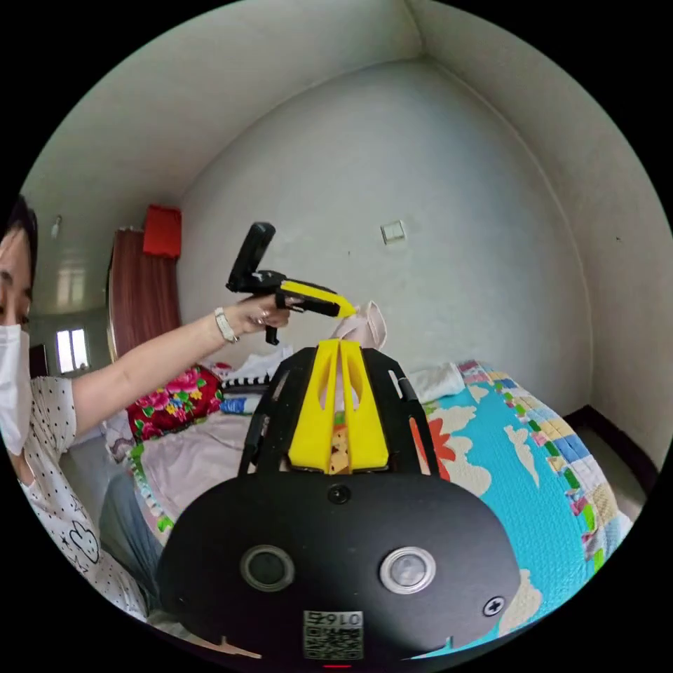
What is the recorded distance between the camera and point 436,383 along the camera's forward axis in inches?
31.65

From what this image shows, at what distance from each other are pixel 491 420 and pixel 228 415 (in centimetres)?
154.0

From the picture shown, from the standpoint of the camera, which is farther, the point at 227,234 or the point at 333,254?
the point at 227,234

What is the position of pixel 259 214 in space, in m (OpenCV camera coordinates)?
(-0.753, -1.224, 1.587)

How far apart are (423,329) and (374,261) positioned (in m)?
0.574

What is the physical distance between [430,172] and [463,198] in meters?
0.306

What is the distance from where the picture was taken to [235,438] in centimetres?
83.3

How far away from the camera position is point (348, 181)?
1261 millimetres

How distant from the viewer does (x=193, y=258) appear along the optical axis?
6.722 ft

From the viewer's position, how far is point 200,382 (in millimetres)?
1495

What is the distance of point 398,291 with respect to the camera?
1.270 m

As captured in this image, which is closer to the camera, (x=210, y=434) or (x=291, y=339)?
(x=210, y=434)

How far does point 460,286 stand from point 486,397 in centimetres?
80.1

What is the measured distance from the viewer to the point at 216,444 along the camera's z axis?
0.759m

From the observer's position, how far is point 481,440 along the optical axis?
41.8 centimetres

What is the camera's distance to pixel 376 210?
4.027 ft

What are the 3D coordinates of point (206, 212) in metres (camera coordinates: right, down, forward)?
(-1.691, -1.652, 1.884)

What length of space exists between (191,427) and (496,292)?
2.218 m

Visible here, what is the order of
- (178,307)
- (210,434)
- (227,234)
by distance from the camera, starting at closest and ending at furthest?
(210,434) → (227,234) → (178,307)

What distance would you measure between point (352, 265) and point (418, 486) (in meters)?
1.438

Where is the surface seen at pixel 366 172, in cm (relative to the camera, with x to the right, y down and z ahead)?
(22.0, -131.6, 119.6)

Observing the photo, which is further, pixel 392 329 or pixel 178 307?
pixel 178 307

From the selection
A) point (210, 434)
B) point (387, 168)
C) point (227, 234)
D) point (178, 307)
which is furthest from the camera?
point (178, 307)
